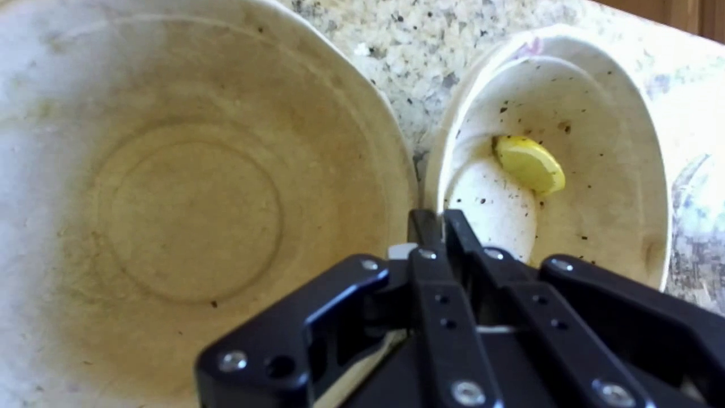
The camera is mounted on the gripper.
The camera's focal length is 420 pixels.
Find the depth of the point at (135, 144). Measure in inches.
8.3 in from the camera.

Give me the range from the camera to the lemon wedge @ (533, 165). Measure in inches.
10.0 in.

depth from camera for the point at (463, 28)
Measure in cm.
I'd estimate 28.2 cm.

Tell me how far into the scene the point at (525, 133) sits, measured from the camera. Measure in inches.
I'd estimate 10.1 in.

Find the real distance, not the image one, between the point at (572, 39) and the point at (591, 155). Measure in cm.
Approximately 8.2 cm.

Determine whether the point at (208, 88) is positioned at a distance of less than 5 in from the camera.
Nope.

